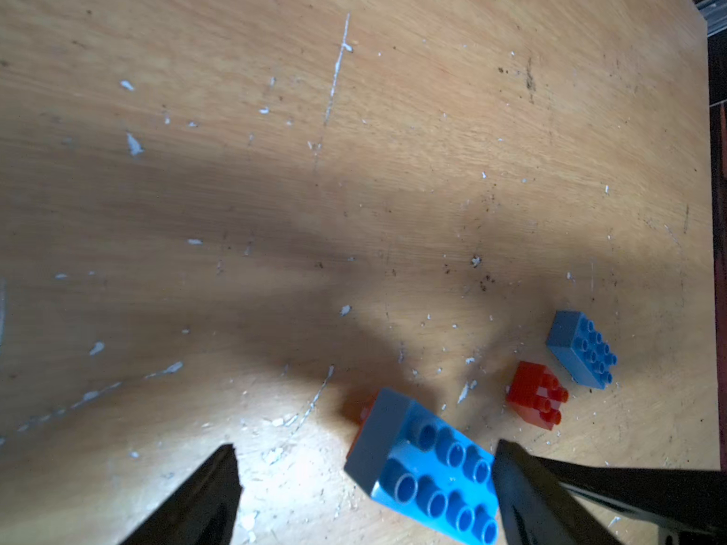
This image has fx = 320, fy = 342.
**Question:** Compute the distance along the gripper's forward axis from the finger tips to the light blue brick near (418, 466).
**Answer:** 1 cm.

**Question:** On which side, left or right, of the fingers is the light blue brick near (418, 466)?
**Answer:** Right.

